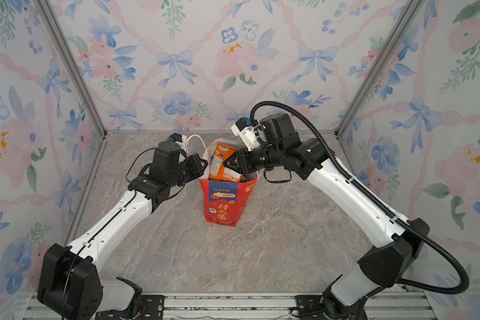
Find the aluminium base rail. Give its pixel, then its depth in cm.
(190, 318), 74.1 cm
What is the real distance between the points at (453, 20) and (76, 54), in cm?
122.2
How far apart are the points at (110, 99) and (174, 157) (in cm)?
67.1
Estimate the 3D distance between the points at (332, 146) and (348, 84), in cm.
28.5
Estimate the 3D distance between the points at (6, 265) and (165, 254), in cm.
44.0
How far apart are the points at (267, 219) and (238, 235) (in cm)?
13.1
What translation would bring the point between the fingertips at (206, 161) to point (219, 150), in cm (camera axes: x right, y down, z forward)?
4.3, -3.5, -0.7
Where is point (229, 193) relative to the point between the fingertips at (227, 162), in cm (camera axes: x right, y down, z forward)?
0.9, 9.6, 2.3
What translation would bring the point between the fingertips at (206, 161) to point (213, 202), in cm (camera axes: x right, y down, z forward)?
2.2, 13.4, 0.4
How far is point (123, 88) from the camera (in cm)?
107.8
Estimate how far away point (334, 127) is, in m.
1.257
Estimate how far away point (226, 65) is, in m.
1.003
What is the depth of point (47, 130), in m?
0.850
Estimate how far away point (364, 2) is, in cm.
82.7
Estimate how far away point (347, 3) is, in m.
0.835
